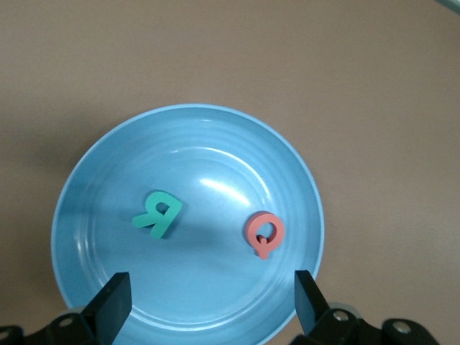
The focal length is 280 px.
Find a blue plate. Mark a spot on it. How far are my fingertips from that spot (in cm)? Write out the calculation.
Where the fingertips would meet: at (213, 274), depth ~ 16.4 cm
Blue plate: at (205, 290), depth ~ 22.4 cm
Ahead = object depth - fingertip depth = 22.4 - 16.4 = 6.0 cm
Right of the fingertips ~ -1.1 cm
Down from the fingertips ~ 3.5 cm
Total distance = sqrt(ahead**2 + right**2 + down**2) = sqrt(6.0**2 + (-1.1)**2 + 3.5**2) = 7.0 cm
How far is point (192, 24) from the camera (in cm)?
21.7
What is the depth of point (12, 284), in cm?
20.4
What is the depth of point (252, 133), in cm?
21.2
